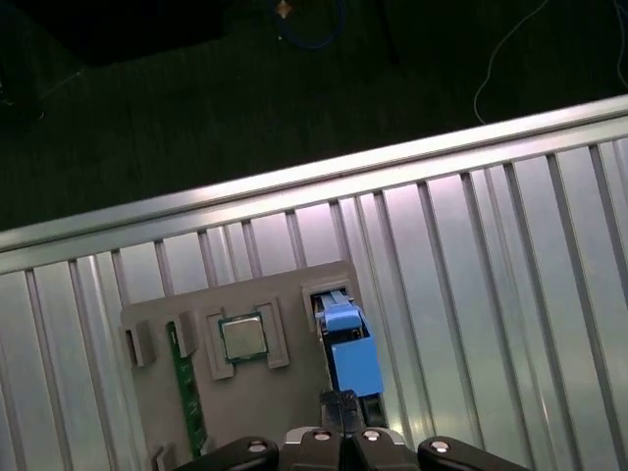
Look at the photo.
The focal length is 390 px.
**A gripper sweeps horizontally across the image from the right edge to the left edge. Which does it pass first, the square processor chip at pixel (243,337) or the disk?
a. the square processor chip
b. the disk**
b

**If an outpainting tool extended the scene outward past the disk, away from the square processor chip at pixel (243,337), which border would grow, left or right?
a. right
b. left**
a

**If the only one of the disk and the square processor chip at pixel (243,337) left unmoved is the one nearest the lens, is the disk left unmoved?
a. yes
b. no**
a

